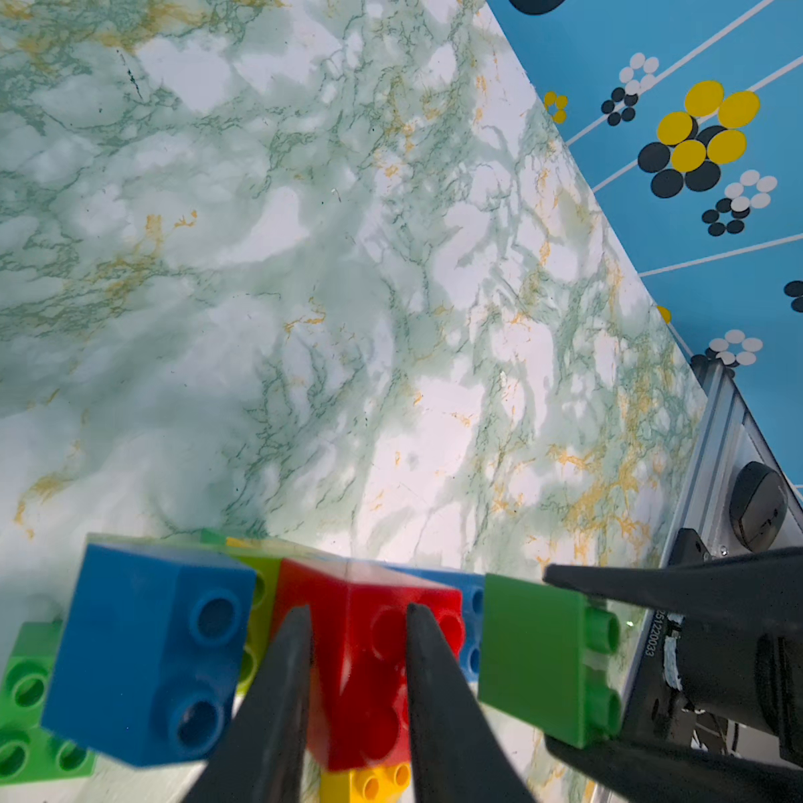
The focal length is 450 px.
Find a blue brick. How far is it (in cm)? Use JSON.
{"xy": [154, 634], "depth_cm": 8.2}
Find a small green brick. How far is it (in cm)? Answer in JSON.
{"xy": [543, 623], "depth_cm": 11.8}
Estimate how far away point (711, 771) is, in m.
0.111
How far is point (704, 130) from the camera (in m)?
0.406
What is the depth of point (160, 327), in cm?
20.8
